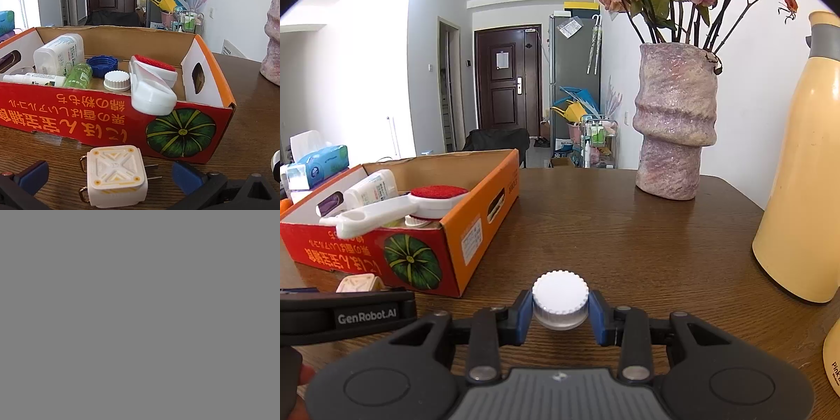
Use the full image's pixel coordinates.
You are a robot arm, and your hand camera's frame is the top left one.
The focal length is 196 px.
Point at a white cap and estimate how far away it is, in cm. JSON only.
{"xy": [116, 80], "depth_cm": 27.0}
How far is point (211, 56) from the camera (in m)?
0.209
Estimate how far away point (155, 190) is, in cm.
15.6
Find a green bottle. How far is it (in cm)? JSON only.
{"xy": [79, 75], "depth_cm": 25.0}
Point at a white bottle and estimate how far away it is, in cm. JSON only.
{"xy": [59, 55], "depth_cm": 26.1}
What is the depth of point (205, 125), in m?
0.143
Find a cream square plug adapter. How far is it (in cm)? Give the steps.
Pixel: (116, 175)
Endpoints: (87, 178), (146, 174)
Size in the image = √((146 - 87)² + (178 - 174)²) = 59 px
Actual size ≈ 4.2 cm
Distance = focal length · actual size / size in the image = 196 · 4.2 / 59 = 14.0 cm
